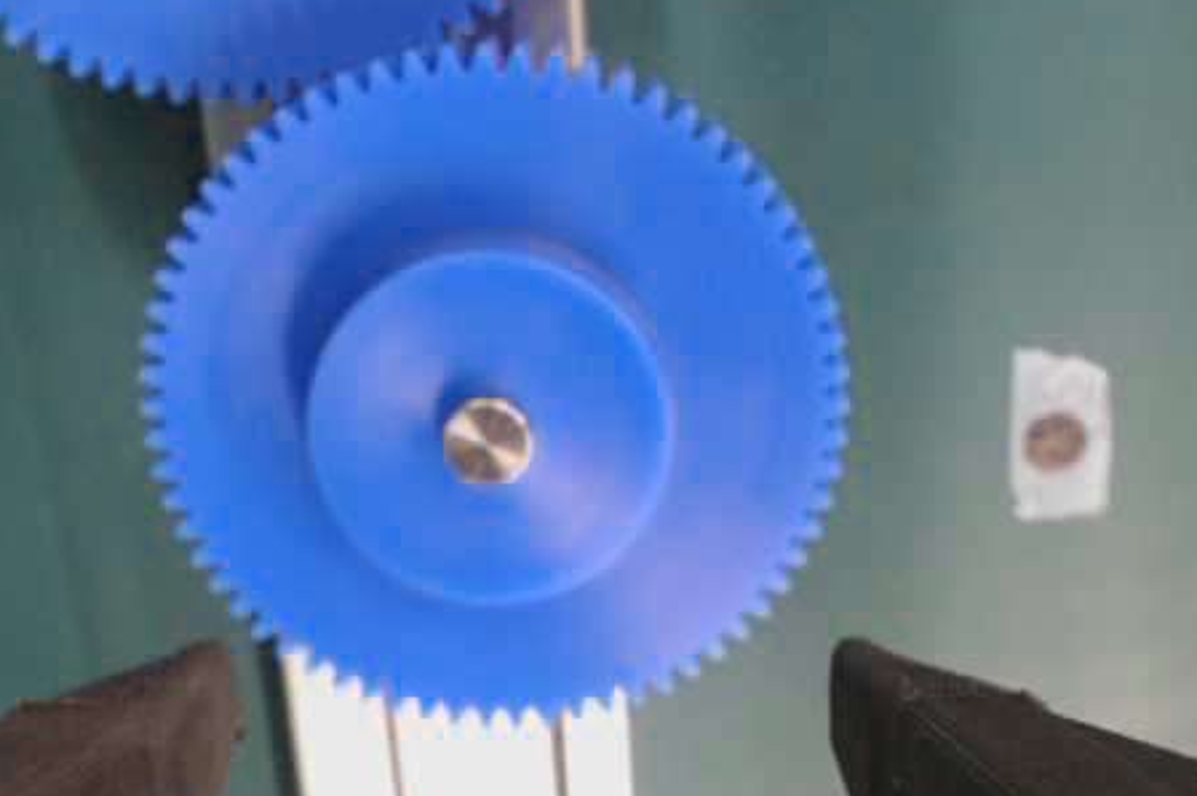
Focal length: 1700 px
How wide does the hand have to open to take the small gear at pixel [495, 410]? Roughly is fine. My estimate is 10 centimeters.
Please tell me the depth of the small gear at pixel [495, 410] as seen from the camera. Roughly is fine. I'd estimate 23 centimeters.
